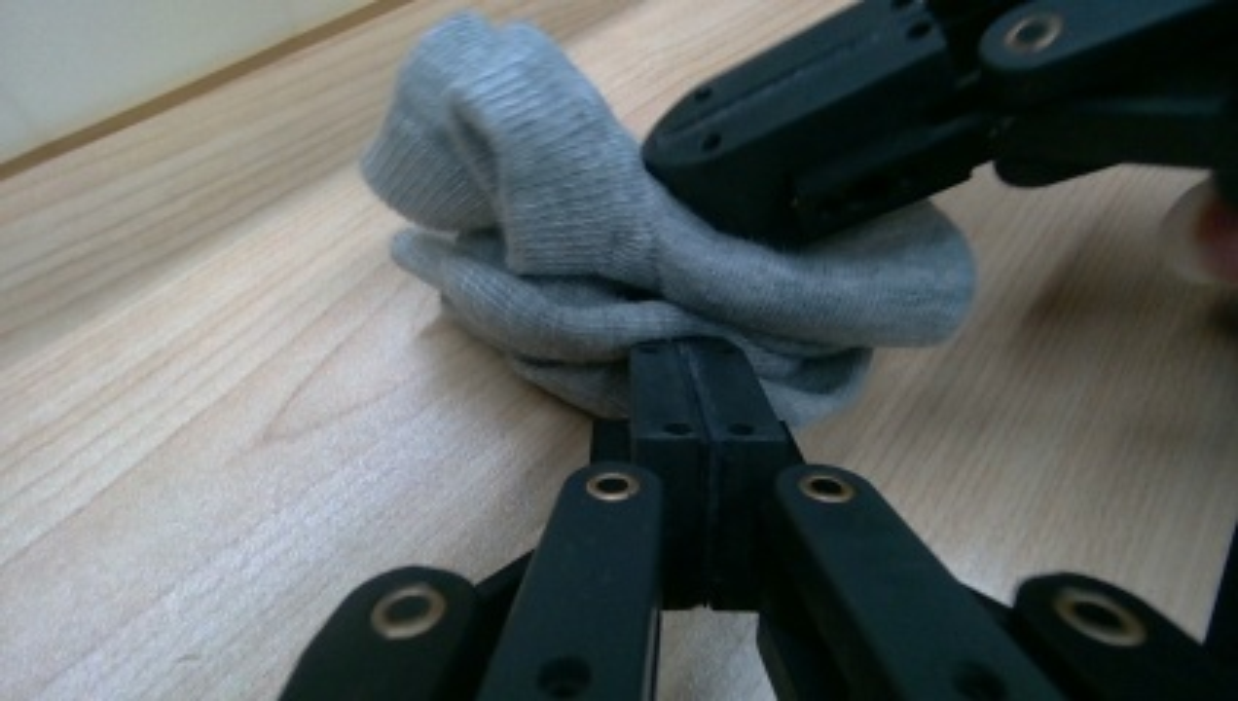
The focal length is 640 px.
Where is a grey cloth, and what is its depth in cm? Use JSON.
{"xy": [573, 264], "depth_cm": 9.1}
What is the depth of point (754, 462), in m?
0.070
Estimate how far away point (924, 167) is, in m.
0.078
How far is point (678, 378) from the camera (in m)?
0.081
